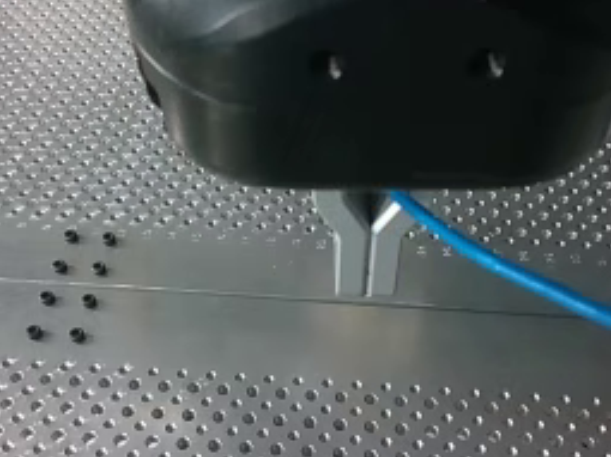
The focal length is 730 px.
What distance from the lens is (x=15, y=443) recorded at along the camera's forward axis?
46.2 cm

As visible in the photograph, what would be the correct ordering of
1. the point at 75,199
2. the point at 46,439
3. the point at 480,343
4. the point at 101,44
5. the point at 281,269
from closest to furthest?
the point at 46,439
the point at 480,343
the point at 281,269
the point at 75,199
the point at 101,44

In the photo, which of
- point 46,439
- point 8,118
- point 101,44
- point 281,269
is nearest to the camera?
point 46,439

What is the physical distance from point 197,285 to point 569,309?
275mm

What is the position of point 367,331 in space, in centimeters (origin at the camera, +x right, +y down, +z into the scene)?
(4.5, 7.4, 52.2)

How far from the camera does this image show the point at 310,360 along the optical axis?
50.5cm

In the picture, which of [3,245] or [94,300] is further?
[3,245]

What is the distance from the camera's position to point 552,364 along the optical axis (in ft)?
1.66

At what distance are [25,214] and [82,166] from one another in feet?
0.22

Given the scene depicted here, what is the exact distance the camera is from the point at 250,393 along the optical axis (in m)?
0.49

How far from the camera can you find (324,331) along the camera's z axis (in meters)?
0.52

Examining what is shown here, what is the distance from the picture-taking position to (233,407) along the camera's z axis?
47.9 centimetres

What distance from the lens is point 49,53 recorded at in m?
0.74

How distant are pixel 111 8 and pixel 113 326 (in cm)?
41.7

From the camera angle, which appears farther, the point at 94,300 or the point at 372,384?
the point at 94,300

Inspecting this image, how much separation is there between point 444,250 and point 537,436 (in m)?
0.16

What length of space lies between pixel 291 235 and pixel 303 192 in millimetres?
50

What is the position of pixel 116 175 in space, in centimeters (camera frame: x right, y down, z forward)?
(-16.2, -4.5, 62.5)

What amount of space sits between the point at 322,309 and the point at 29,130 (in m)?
0.33

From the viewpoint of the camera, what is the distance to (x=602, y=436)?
46.9 centimetres

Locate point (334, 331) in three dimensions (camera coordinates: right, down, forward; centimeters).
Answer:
(2.1, 7.4, 52.1)

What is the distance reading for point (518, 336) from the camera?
0.52 meters
